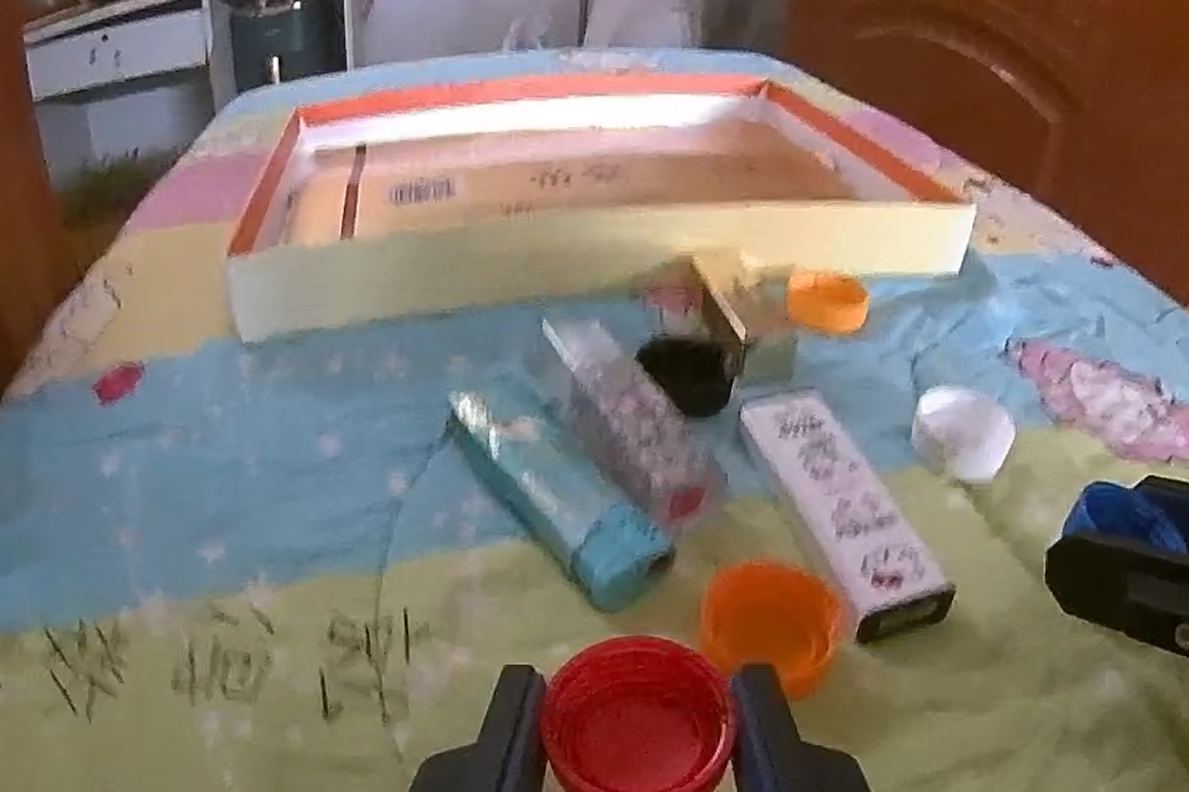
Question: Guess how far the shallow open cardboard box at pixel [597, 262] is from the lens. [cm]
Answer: Approx. 26.8 centimetres

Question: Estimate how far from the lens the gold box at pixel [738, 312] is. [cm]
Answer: Approx. 24.3 centimetres

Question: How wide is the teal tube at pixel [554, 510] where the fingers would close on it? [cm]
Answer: Approx. 2.4 centimetres

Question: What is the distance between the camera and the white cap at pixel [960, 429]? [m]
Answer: Approx. 0.211 metres

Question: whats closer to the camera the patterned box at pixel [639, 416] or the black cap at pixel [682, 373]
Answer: The patterned box

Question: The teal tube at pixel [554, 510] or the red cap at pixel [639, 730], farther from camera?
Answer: The teal tube

